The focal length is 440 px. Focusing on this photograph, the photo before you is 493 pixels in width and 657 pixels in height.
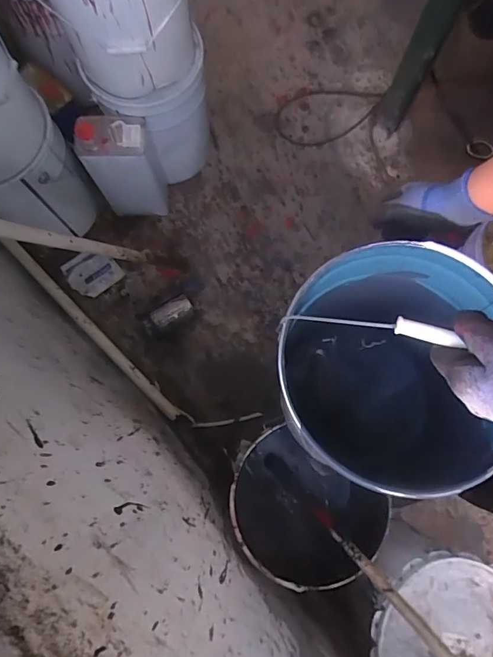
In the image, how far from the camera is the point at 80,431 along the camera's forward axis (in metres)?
0.644

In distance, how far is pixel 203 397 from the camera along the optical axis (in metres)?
1.193

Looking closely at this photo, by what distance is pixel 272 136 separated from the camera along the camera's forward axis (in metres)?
1.357

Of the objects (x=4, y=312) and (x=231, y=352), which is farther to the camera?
(x=231, y=352)

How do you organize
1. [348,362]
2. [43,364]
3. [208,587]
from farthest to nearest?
[348,362]
[43,364]
[208,587]

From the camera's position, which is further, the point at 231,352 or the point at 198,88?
the point at 231,352

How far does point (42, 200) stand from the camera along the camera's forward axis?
105.9cm

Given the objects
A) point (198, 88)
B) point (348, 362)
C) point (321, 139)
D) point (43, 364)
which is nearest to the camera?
point (43, 364)

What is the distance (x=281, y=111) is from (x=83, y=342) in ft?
3.043

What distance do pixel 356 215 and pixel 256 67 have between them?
0.615 m

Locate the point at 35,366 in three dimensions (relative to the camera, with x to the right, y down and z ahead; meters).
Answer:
(-0.340, 0.062, 0.714)

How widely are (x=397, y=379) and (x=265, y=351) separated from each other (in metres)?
0.468

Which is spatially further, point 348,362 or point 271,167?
point 271,167

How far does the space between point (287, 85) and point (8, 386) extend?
1286mm

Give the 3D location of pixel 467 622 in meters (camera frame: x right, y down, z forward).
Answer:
(0.387, 0.514, 0.770)

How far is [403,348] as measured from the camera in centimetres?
81.2

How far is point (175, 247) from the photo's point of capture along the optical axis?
4.189 ft

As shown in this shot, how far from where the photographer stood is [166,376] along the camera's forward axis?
3.943ft

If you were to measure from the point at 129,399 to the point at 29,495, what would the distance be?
2.253ft

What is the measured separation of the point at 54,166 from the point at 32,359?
535 millimetres

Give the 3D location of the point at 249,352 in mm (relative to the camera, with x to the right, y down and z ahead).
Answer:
(9, 67, 1218)

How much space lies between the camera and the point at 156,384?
3.841 ft

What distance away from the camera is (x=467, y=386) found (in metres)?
0.327
